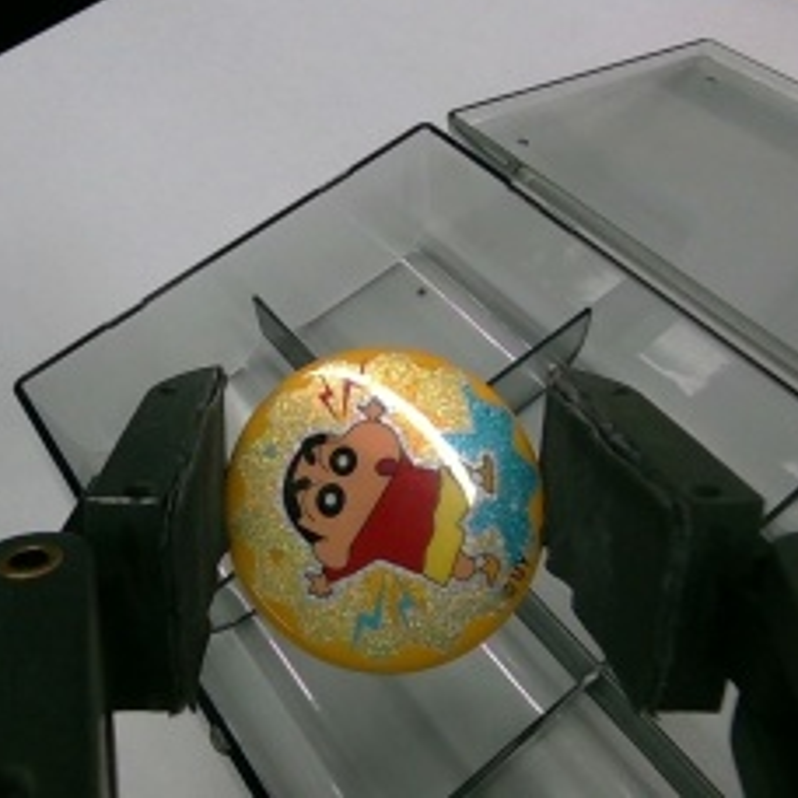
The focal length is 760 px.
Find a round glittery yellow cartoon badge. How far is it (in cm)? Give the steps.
Location: (383, 477)
Endpoints: (385, 351), (385, 670)
Span in the image = 670 - 351 = 319 px
Actual span ≈ 3.7 cm
Depth = focal length * actual span / span in the image = 760 * 3.7 / 319 = 8.8 cm
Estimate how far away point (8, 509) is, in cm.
20.7
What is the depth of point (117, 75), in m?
0.31
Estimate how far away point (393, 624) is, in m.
0.08
